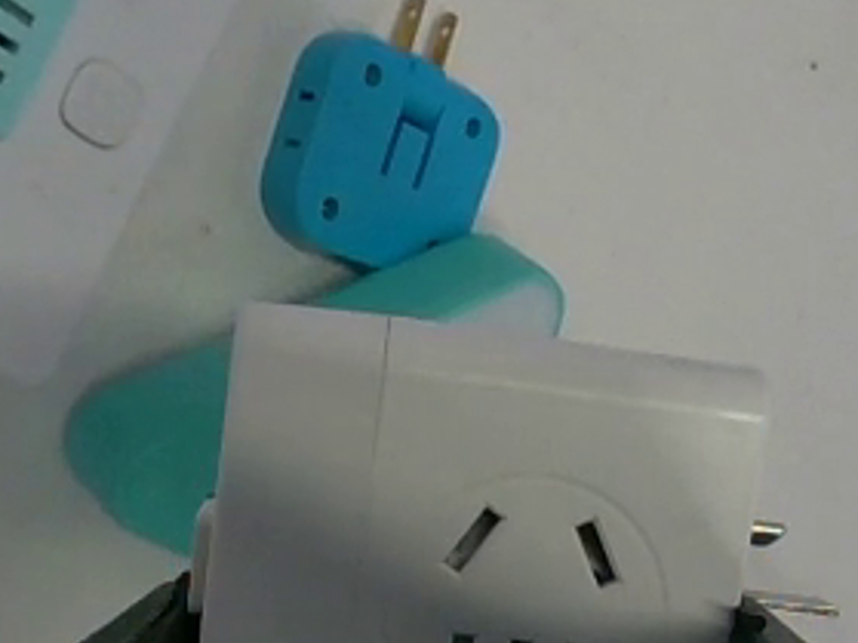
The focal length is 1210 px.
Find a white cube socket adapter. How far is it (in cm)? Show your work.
Pixel: (475, 564)
Endpoints: (201, 564), (729, 624)
Size in the image = sqrt((729 - 201)**2 + (624 - 564)**2) = 531 px
Physical size ~ 5.8 cm
Distance from the camera = focal length * physical size / size in the image = 1210 * 5.8 / 531 = 13.2 cm
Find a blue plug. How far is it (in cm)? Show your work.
Pixel: (379, 158)
Endpoints: (327, 33), (416, 250)
Size in the image = sqrt((416 - 327)**2 + (250 - 33)**2) = 235 px
Physical size ~ 6.2 cm
Distance from the camera = focal length * physical size / size in the image = 1210 * 6.2 / 235 = 31.9 cm
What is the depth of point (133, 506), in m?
0.285
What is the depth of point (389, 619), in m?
0.131
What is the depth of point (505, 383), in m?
0.128
